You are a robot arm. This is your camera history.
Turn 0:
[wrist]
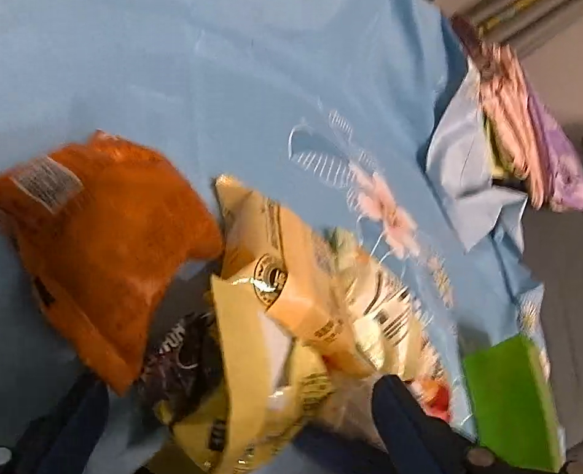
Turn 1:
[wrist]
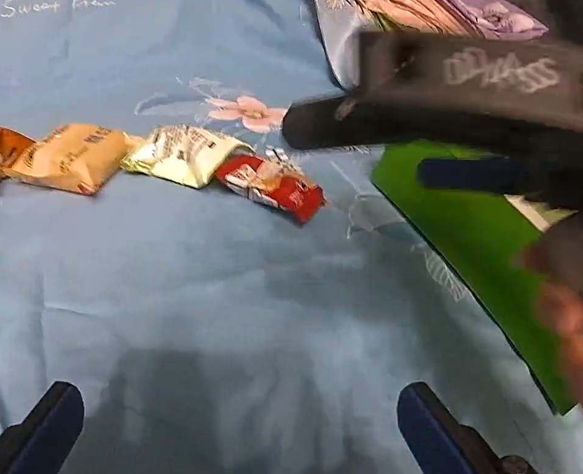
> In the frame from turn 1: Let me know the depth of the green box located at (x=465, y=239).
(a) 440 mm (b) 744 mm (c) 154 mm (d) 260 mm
(d)
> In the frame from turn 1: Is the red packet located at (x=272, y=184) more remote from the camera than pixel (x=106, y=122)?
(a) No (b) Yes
(a)
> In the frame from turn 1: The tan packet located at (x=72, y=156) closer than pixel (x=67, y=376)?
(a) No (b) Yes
(a)
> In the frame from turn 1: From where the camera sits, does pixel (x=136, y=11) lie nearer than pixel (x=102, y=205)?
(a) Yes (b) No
(b)
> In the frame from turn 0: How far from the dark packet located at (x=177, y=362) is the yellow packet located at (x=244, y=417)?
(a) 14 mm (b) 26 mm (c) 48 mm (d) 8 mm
(b)
